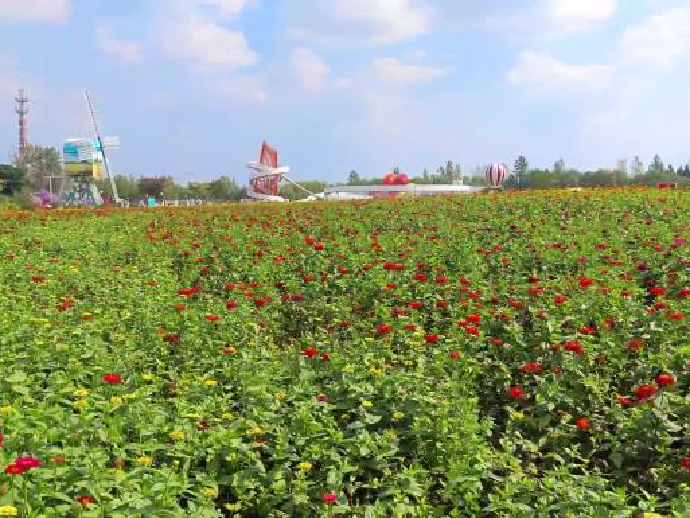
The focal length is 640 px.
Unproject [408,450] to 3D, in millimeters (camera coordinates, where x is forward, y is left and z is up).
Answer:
(3360, -334, -1009)

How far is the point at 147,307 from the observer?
578 cm

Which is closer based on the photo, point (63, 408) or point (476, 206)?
point (63, 408)

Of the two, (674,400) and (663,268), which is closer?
(674,400)

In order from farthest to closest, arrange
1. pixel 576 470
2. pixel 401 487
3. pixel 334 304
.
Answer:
pixel 334 304
pixel 576 470
pixel 401 487

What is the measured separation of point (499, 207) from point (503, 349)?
915cm

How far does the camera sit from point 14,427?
2.84m

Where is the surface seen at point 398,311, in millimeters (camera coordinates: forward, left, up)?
(5306, -448, -438)

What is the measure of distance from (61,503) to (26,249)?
880cm

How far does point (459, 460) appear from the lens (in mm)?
3172

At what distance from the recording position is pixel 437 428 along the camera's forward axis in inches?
131

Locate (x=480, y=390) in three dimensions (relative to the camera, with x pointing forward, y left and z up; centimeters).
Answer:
(435, -93, -90)

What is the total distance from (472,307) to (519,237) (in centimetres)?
393

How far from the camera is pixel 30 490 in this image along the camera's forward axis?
2.41 meters

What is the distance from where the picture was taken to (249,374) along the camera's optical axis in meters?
3.90

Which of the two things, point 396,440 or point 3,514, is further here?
point 396,440

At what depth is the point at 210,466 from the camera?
3.03m

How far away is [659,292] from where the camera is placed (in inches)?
189

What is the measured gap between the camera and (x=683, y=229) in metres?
8.53

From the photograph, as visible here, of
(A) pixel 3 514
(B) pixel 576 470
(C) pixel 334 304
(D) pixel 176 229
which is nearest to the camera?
(A) pixel 3 514

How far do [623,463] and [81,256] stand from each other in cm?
812

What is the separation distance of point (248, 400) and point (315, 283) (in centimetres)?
310

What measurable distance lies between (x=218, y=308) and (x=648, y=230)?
6.25 metres
